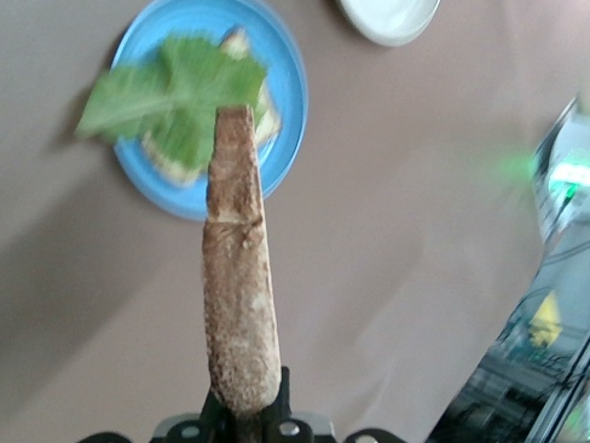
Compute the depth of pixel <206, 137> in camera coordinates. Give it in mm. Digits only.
410
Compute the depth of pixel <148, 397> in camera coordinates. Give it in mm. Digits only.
465
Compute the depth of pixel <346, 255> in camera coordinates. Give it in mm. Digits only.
613
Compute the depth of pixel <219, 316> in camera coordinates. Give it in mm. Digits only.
128
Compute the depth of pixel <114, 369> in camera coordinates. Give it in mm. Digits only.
436
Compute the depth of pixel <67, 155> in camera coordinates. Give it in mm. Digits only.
372
